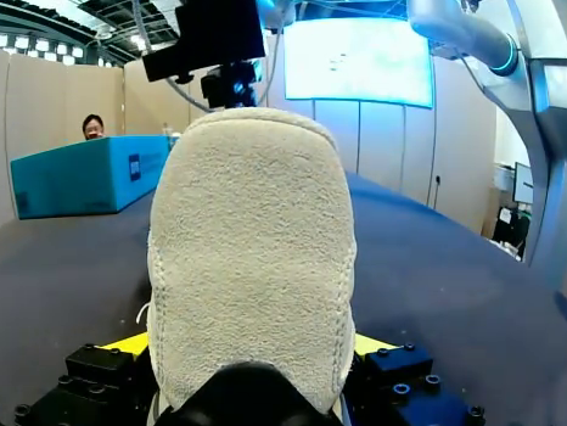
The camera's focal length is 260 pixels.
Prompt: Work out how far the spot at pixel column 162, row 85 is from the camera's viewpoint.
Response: 219.2 cm.

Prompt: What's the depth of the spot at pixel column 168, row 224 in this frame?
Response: 6.3 cm.

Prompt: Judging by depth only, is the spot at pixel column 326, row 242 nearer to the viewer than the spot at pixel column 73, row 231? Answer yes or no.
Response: Yes.

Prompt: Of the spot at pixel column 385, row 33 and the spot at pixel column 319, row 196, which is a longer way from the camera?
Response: The spot at pixel column 385, row 33.

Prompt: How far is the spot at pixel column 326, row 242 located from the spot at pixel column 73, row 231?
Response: 40.9 cm.

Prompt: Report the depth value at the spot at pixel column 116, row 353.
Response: 6.0 cm.

